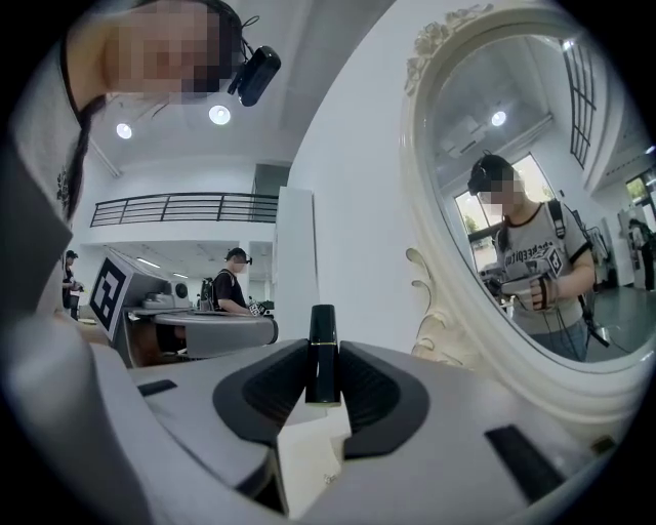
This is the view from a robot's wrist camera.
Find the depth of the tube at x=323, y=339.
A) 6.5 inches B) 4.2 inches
B
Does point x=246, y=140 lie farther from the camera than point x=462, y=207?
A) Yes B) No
A
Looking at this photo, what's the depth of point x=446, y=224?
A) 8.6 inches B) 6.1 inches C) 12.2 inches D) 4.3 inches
A
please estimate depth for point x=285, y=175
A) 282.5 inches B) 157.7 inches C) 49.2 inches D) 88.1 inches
B
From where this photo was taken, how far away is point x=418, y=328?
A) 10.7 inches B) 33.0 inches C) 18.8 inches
A
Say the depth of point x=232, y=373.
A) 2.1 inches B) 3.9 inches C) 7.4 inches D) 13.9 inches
A
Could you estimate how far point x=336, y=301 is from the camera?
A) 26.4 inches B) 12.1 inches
A
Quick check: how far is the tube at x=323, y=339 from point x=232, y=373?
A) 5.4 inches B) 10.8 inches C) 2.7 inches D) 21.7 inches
C
